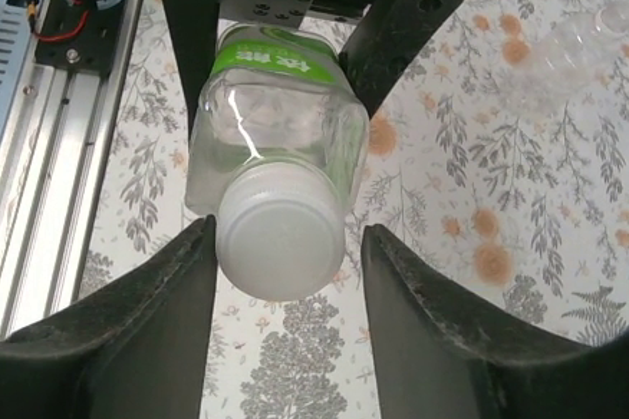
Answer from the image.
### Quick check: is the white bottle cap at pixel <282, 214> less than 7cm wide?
Yes

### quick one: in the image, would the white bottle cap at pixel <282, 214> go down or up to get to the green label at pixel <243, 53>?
up

